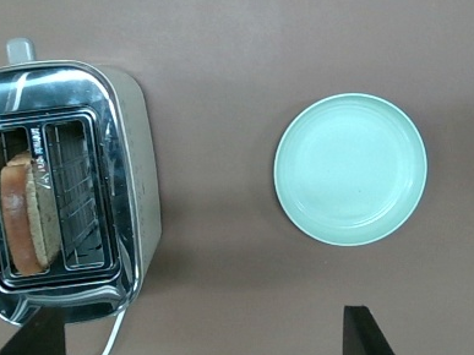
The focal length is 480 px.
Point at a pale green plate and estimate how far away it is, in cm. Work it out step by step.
Location: (349, 157)
Edge pixels: (274, 169), (426, 169)
Apparent size = 426 - 274 = 152 px
True size ≈ 19.8 cm
Depth = focal length · true size / apparent size = 480 · 19.8 / 152 = 62.5 cm
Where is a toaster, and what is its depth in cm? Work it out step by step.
Location: (75, 114)
Edge pixels: (44, 61), (77, 321)
Apparent size = √((77 - 44)² + (321 - 61)²) = 262 px
True size ≈ 24.5 cm
Depth = focal length · true size / apparent size = 480 · 24.5 / 262 = 44.9 cm
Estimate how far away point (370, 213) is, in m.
0.63
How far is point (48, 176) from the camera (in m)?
0.43
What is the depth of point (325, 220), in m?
0.63
